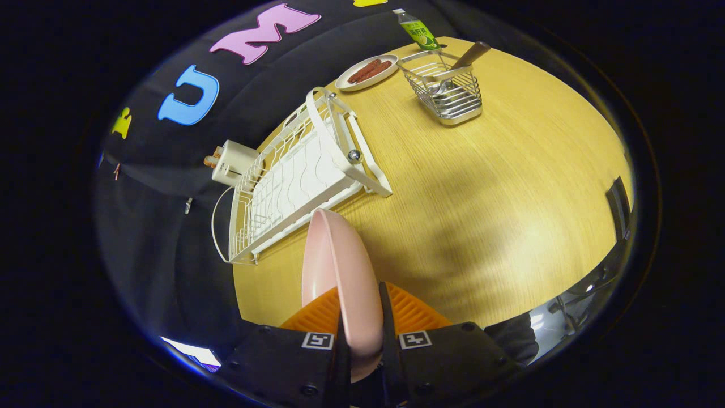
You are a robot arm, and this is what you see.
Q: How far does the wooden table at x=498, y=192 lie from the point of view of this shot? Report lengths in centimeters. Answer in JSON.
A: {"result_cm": 16.4}
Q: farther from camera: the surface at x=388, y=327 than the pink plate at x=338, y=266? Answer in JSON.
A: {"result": false}
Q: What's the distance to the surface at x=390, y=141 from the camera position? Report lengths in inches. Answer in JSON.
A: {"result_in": 10.6}
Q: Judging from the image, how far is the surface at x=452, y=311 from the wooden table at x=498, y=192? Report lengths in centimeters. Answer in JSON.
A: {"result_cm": 15.4}
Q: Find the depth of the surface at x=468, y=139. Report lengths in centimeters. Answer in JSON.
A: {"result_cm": 19.7}
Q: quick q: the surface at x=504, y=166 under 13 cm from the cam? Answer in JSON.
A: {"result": false}
